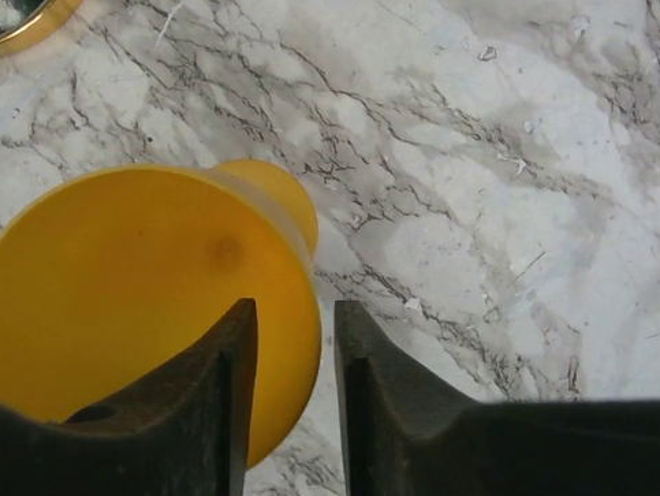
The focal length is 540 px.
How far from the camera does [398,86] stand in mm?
268

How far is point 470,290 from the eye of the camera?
29.0 centimetres

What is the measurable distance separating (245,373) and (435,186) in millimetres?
186

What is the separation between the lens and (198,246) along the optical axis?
20.1 cm

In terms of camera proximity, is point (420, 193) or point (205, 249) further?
point (420, 193)

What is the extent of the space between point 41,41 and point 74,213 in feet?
0.616

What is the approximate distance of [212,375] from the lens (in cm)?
9.2

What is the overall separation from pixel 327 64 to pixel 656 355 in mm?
236

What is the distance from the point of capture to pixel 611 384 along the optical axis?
0.983ft

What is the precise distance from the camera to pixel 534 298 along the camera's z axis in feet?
0.952

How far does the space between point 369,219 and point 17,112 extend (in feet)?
0.636

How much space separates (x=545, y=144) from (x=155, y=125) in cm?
20.0

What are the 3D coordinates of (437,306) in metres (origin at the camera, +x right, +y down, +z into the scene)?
(0.058, 0.032, 0.293)

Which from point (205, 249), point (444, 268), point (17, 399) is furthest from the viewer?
point (444, 268)

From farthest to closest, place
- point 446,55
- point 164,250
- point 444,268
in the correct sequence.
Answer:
point 444,268, point 446,55, point 164,250

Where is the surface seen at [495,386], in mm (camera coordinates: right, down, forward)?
(92, 77, 302)

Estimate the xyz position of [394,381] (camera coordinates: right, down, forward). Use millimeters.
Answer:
(10, 22, 88)

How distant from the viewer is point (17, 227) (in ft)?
0.385

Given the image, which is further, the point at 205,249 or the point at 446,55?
the point at 446,55

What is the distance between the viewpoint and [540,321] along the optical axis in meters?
0.293

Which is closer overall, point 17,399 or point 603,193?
point 17,399

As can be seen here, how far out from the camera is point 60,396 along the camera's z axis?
5.61 inches

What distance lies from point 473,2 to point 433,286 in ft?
0.472
